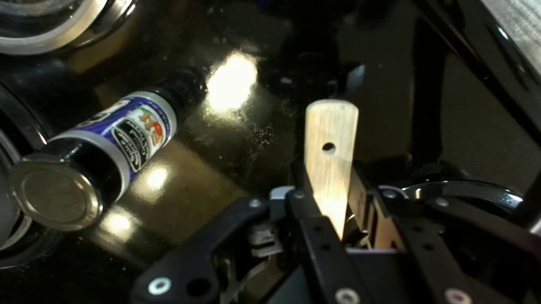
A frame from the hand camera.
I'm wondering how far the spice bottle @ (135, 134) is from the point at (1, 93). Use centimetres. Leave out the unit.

14.2

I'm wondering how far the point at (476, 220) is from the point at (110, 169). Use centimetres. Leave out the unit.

16.2

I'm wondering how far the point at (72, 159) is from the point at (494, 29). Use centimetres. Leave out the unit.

26.1

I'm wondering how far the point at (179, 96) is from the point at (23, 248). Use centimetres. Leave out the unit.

24.6

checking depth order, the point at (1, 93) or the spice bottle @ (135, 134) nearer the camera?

spice bottle @ (135, 134)

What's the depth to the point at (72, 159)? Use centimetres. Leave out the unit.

14.5

